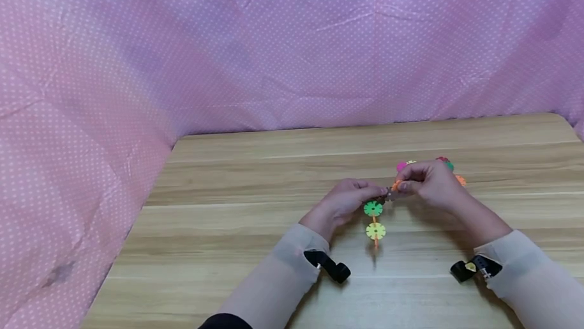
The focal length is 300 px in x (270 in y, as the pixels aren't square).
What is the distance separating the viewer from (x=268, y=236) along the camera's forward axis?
0.604m

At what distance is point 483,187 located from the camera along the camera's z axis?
1.886ft

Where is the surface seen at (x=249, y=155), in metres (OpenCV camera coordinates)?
(-0.105, -0.025, 0.756)

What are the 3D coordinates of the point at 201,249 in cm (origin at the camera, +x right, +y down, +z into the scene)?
(-17.7, 18.6, 61.8)

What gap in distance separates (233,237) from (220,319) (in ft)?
0.656

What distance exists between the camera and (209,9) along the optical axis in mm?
569

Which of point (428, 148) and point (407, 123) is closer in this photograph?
point (428, 148)

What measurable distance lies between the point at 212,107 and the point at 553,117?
2.777 ft

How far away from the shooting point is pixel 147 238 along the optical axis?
660mm

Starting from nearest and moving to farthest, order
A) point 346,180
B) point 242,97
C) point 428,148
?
point 346,180 → point 428,148 → point 242,97

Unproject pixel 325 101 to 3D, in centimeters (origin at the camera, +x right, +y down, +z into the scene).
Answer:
(8.1, -17.1, 71.3)

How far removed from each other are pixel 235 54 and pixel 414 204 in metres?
0.518

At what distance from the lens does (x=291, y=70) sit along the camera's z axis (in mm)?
669

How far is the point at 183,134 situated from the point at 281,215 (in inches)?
16.20

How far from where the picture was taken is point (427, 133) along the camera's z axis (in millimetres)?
704

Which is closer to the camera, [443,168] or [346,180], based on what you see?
[443,168]

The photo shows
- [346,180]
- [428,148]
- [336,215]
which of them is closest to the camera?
[336,215]

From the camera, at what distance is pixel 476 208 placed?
44.5 cm

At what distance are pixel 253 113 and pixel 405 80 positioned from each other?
38.8 cm

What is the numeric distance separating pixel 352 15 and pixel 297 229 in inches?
17.64

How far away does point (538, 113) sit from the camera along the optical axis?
0.679 metres

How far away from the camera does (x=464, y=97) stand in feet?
2.119

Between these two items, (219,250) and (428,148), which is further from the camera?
(428,148)
